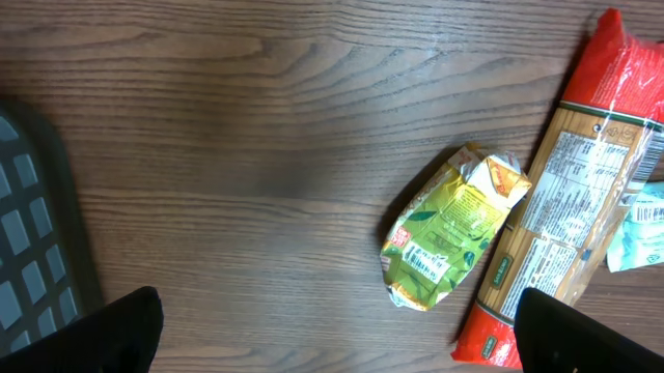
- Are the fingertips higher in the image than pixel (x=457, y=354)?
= yes
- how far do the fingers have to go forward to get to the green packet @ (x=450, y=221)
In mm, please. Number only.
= 138
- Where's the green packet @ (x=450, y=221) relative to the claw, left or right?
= right
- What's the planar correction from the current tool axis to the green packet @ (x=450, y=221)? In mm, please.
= right 85, then down 57
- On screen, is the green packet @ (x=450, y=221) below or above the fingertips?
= above
